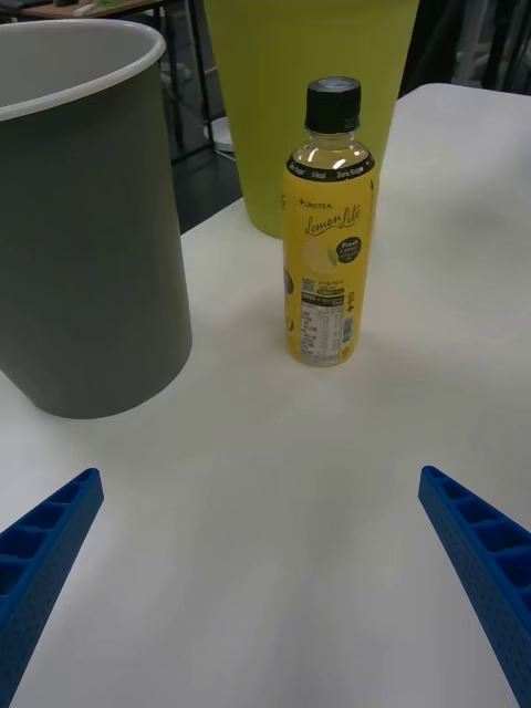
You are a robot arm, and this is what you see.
What's the actual width across the bottle at (x=323, y=267), in cm?
Probably around 5.9 cm.
Let me know the length of the bottle at (x=323, y=267). Report lengths in cm.
Maybe 20.6 cm.
Which of the two, the gray bin at (x=90, y=245) or the bottle at (x=323, y=267), is further from the camera?
Probably the bottle.
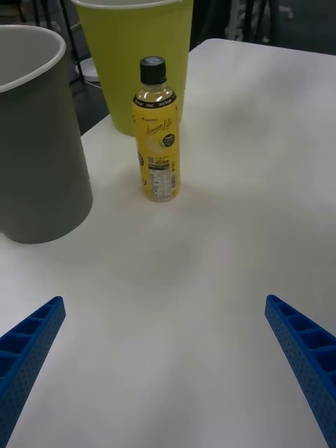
What's the actual width across the plastic bottle at (x=157, y=134), in cm?
Probably around 5.7 cm.
Let me know the length of the plastic bottle at (x=157, y=134). Report lengths in cm.
Maybe 20.5 cm.
Which of the two, the green bin at (x=134, y=62) or the plastic bottle at (x=157, y=134), is further from the camera?
Probably the green bin.
